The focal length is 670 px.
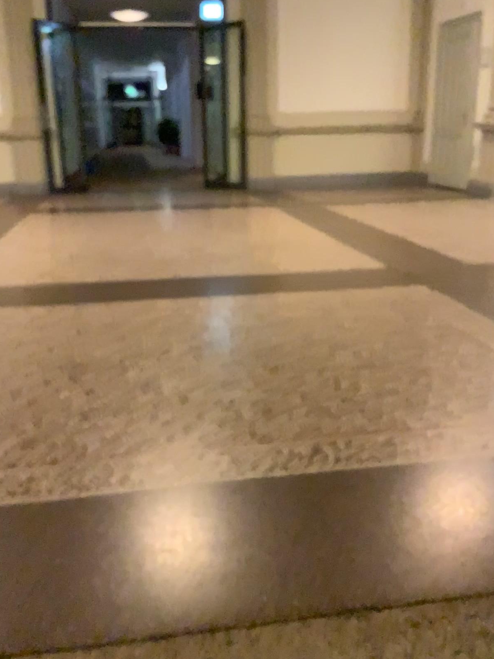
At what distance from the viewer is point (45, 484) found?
1776 mm

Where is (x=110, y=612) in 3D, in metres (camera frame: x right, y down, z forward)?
(-0.26, 0.55, 1.30)

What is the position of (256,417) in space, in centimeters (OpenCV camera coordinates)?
(3, 28, 216)

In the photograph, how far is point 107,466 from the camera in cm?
187

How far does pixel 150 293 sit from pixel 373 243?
6.36ft

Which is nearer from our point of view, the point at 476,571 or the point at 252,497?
the point at 476,571

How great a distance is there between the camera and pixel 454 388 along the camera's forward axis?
7.69 ft

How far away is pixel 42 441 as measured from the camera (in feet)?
6.65

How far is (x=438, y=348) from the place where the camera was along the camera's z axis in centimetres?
275

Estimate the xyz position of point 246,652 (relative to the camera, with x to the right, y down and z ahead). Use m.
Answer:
(0.00, 0.57, 1.20)

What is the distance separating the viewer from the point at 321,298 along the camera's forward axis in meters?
3.53

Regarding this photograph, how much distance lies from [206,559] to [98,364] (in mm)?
1351

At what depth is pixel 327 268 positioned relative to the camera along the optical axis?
422 centimetres

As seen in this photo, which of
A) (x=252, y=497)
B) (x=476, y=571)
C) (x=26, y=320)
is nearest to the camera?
(x=476, y=571)

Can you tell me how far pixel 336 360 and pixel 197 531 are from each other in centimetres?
122

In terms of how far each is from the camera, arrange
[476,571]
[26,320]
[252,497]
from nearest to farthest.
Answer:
[476,571]
[252,497]
[26,320]

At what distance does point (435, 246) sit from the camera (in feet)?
15.5

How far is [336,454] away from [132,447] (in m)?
0.59

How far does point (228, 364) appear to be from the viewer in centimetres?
262

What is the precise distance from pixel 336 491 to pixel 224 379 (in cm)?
85

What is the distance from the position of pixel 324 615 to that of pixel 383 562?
0.68 feet

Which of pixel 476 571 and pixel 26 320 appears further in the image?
pixel 26 320
